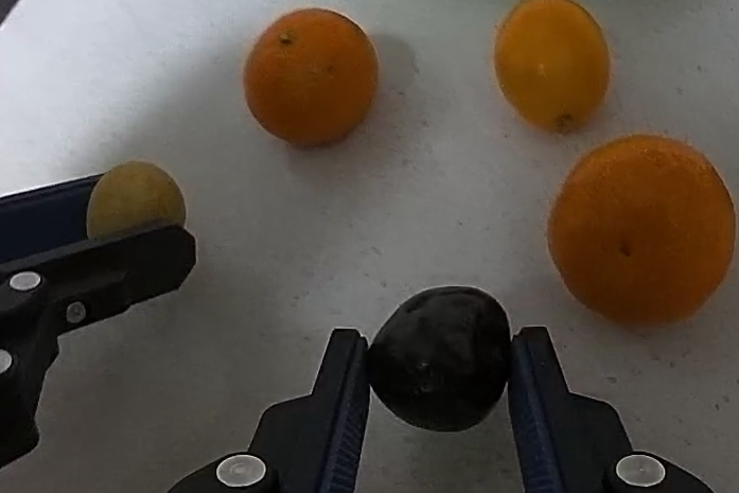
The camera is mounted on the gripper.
**Question:** Reading the picture downward from its upper edge, which comes last, the black fruit at pixel (437, 363) or the small round orange fruit at pixel (643, 214)?
a: the black fruit b: the small round orange fruit
**Answer:** a

**Question:** If the robot was trying to centre the small round orange fruit at pixel (643, 214), did its aim overshoot to the right?
a: yes b: no
**Answer:** b

**Question:** Loading items starting from the right side of the image, is the black fruit at pixel (437, 363) loaded after or before the small round orange fruit at pixel (643, 214)?
a: before b: after
**Answer:** b

